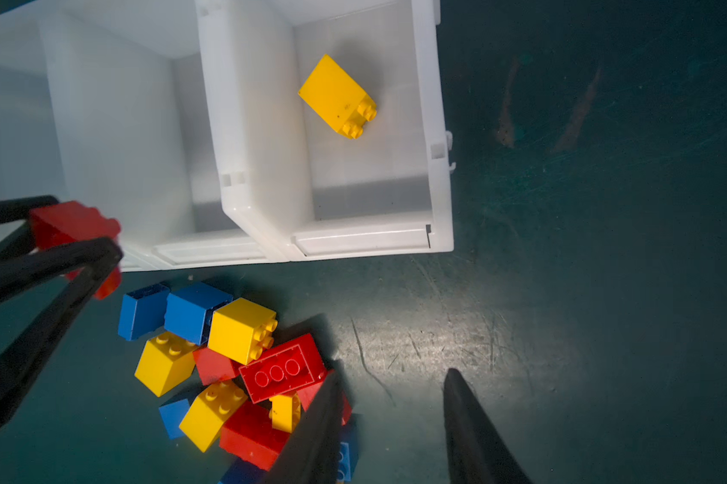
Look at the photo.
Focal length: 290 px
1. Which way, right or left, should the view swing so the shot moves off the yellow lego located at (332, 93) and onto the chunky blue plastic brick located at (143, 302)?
left
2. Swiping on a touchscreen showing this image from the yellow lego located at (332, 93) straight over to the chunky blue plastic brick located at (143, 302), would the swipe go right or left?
left
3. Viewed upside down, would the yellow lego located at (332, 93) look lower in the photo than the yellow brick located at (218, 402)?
yes
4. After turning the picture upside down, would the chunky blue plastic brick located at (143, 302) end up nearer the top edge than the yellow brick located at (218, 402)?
no
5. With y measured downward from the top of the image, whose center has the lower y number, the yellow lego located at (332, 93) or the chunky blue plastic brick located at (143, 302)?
the yellow lego
